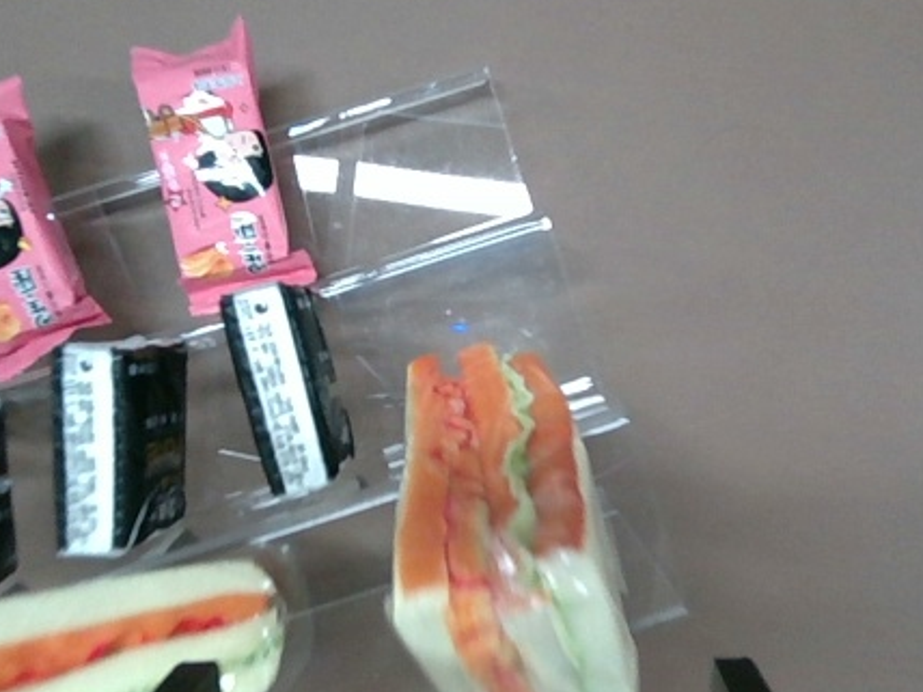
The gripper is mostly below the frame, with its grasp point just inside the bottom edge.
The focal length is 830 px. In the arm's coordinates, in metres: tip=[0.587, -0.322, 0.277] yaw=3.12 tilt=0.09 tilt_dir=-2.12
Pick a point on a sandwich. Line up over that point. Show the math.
Sandwich: pixel (505, 609)
Spot straight below the gripper: (478, 612)
Gap right in the picture ≈ 0.006 m
Gap up in the picture ≈ 0.000 m
Picture right, in the arm's axes = (cos(yaw), sin(yaw)) = (cos(3.12), sin(3.12)) = (-1.000, 0.022)
Picture up, in the arm's axes = (-sin(yaw), cos(yaw)) = (-0.022, -1.000)
Move = gap right × picture right + gap up × picture up = 0.006 × (-1.000, 0.022) + 0.000 × (-0.022, -1.000) = (-0.006, 0.000) m
New position = tip + move = (0.587, -0.322) + (-0.006, 0.000) = (0.581, -0.322) m
Length of the move = √((-0.006)² + 0.000²) = 0.006 m
Lined up before moving (within 0.02 m)? 0.006 < 0.02, so yes
